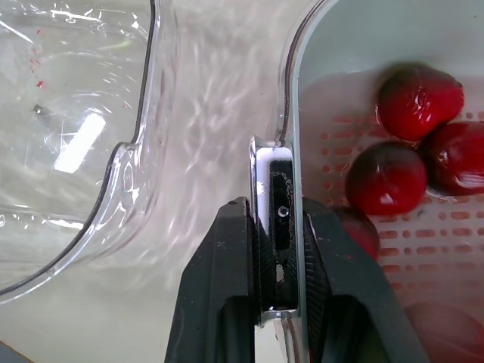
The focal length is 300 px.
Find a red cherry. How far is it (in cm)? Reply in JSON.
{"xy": [420, 97], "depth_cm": 11.9}
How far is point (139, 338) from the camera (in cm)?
14.5
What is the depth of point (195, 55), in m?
0.158
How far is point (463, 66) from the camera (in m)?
0.129
